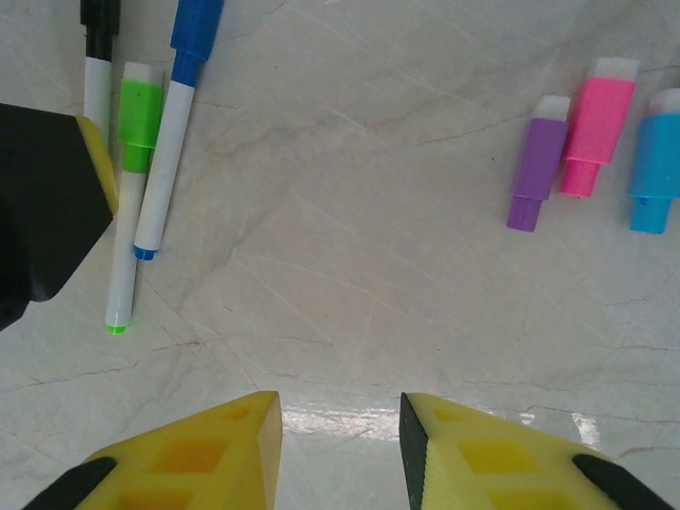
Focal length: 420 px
Estimate the true distance between the loose purple cap at <537, 165> and the spot at <19, 151>.
a. 3.3 cm
b. 15.0 cm
c. 7.0 cm
Answer: b. 15.0 cm
Estimate the true distance between the spot at <638, 51> and the spot at <179, 128>.
a. 29.3 cm
b. 15.8 cm
c. 54.5 cm
d. 101.3 cm
Answer: b. 15.8 cm
Estimate the true distance between the spot at <333, 239> and the spot at <374, 373>.
a. 5.6 cm
b. 2.9 cm
Answer: a. 5.6 cm
Estimate the true distance between the spot at <259, 105> and the spot at <607, 27>.
a. 5.5 cm
b. 11.8 cm
c. 25.1 cm
Answer: b. 11.8 cm
depth from camera for the spot at <374, 373>
a. 31.6 cm
b. 16.6 cm
Answer: b. 16.6 cm
Say the depth of the spot at <259, 105>.
a. 30.6 cm
b. 15.9 cm
Answer: b. 15.9 cm
What depth would a depth sensor at the camera report for the loose purple cap at <537, 165>?
a. 6.5 cm
b. 12.9 cm
Answer: b. 12.9 cm
